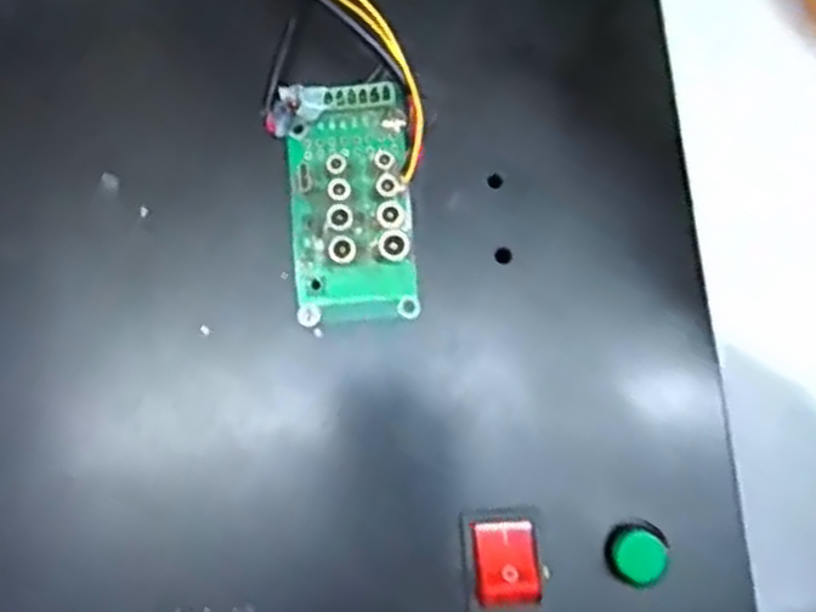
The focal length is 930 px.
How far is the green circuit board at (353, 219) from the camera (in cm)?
30.3
